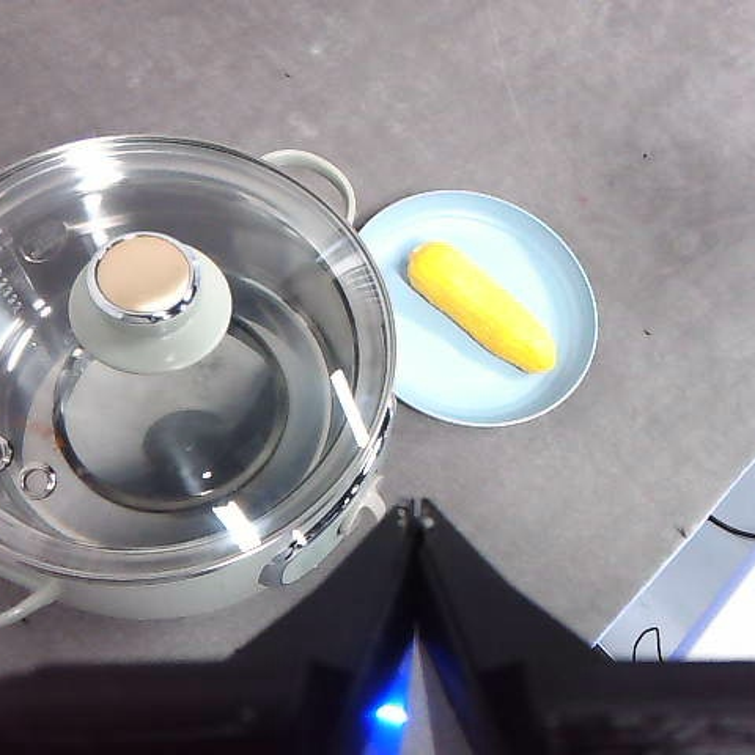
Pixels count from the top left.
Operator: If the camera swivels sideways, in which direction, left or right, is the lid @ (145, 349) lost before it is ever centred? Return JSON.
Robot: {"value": "right"}
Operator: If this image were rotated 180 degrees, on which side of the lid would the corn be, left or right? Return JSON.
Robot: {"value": "left"}
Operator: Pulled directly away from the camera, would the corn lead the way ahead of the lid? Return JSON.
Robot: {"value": "yes"}
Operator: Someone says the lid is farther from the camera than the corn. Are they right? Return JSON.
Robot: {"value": "no"}
